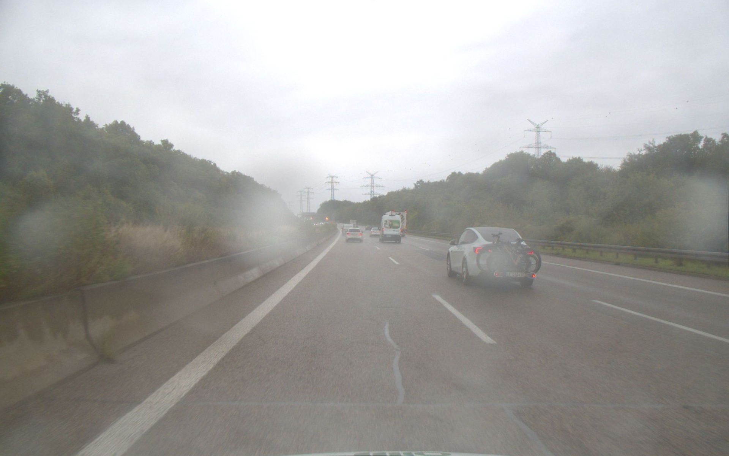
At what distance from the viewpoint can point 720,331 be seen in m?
9.92

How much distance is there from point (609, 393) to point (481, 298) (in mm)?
8653

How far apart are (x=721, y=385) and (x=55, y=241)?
6.82 meters

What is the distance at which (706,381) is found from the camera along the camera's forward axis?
645cm

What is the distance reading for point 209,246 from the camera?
14395 millimetres

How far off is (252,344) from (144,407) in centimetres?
278

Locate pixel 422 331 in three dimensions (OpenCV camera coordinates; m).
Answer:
(0.79, 1.57, 9.39)

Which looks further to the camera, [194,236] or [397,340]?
[194,236]

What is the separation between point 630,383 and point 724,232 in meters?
24.9

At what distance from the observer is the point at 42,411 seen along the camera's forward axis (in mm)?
5064

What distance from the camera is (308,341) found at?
27.2ft

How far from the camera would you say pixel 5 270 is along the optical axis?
511 centimetres

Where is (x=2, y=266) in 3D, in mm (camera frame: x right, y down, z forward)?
(-3006, 333, 5014)

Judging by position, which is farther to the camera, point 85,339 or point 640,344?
point 640,344

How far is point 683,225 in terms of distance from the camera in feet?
104

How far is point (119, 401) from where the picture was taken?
5.41 metres

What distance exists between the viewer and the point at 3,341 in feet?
16.8

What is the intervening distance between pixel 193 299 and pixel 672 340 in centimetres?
767

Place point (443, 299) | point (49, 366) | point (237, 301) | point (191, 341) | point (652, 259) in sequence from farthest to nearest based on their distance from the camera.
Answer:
1. point (652, 259)
2. point (443, 299)
3. point (237, 301)
4. point (191, 341)
5. point (49, 366)

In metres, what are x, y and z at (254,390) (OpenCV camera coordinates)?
(-1.12, 1.53, 5.91)

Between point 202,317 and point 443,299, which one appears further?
point 443,299

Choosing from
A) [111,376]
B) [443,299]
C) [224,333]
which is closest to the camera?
[111,376]

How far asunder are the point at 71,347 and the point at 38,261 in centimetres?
91
